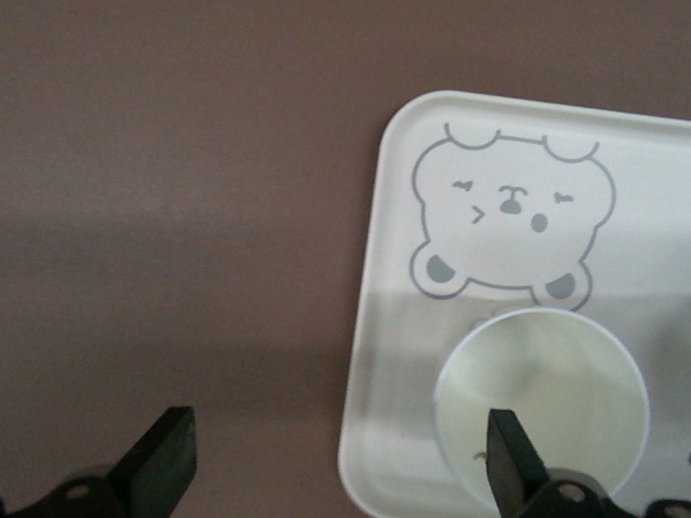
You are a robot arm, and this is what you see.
From where the picture was taken, the spot at <599, 466> is about 20.7 cm away.
From the viewpoint of this photo, the spot at <318, 228> is 26.4 cm away.
The camera depth at the spot at <568, 260> is 24.8 cm.
The estimated depth of the spot at <608, 509> from the camera is 10.2 cm.
distance from the spot at <232, 55> to the spot at <568, 260> is roughly 20.6 cm
In camera coordinates, the spot at <541, 440> has a depth of 24.3 cm.
The direct distance between the spot at <608, 509> and the spot at <599, 466> works out to 12.4 cm.
The estimated distance from the spot at <318, 228> to the spot at <242, 455> is 13.1 cm.
